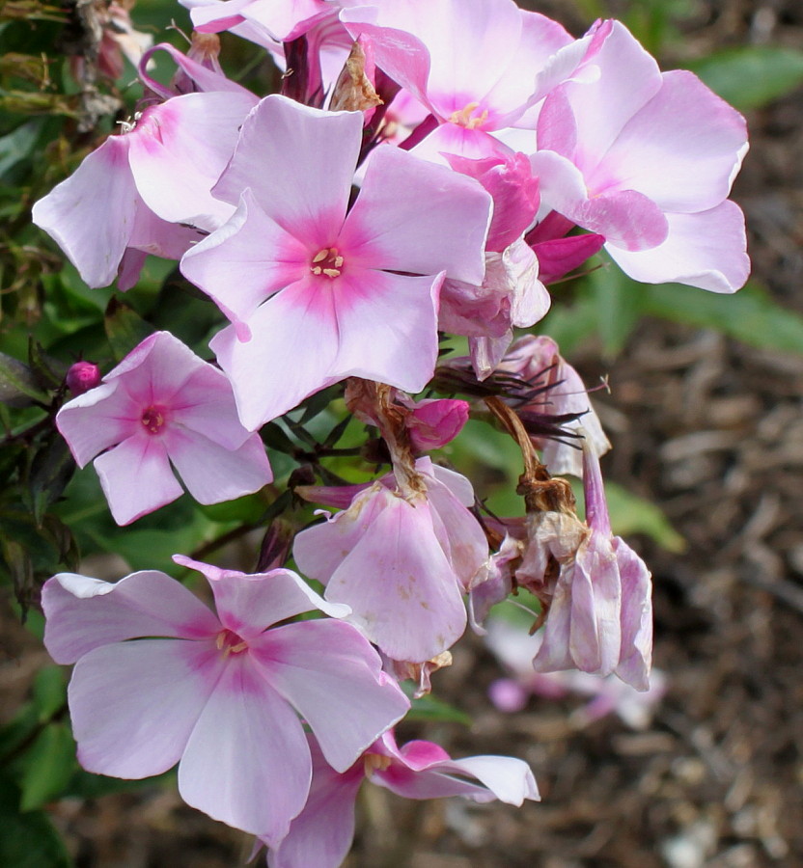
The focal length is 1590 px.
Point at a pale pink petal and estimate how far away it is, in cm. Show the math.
Location: (246, 754)
Edges: (235, 656), (256, 833)
Span in pixels = sqrt((256 - 235)**2 + (833 - 656)**2) = 178 px
Real span ~ 1.5 cm
Distance = focal length * real span / span in pixels = 1590 * 1.5 / 178 = 13.4 cm
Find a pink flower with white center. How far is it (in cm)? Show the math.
Location: (216, 686)
Edges: (45, 637), (381, 732)
Span in pixels = sqrt((381 - 45)**2 + (732 - 637)**2) = 349 px
Real span ~ 2.8 cm
Distance = focal length * real span / span in pixels = 1590 * 2.8 / 349 = 12.8 cm
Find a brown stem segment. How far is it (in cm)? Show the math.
Location: (534, 469)
Edges: (492, 395), (557, 511)
Span in pixels = sqrt((557 - 492)**2 + (511 - 395)**2) = 133 px
Real span ~ 1.1 cm
Distance = focal length * real span / span in pixels = 1590 * 1.1 / 133 = 13.2 cm
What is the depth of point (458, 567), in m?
0.129
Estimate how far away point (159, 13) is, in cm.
20.1
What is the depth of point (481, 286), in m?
0.122
